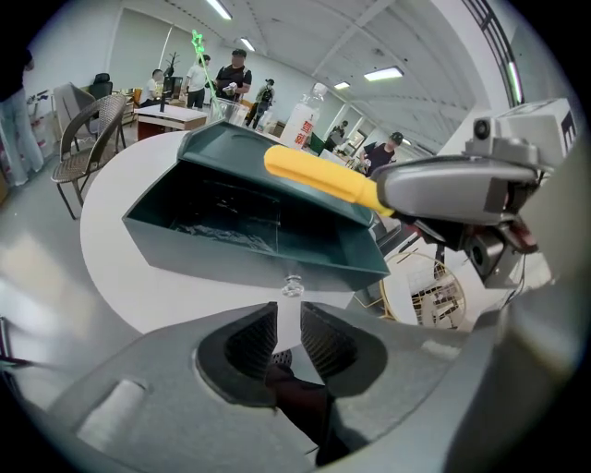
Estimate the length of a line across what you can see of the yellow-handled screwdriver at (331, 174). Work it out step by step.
Actual size ≈ 1.9 cm
Endpoints: (326, 192), (336, 163)
Size in pixels = √((336 − 326)² + (192 − 163)²) = 31 px
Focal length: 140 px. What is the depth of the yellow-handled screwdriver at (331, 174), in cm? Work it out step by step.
Depth = focal length × actual size ÷ size in pixels = 140 × 1.9 ÷ 31 = 8.6 cm
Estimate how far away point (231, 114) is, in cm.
23.6
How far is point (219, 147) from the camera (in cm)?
12.5
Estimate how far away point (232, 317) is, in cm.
7.3
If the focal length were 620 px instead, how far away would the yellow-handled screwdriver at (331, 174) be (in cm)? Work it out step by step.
Depth = focal length × actual size ÷ size in pixels = 620 × 1.9 ÷ 31 = 38.0 cm
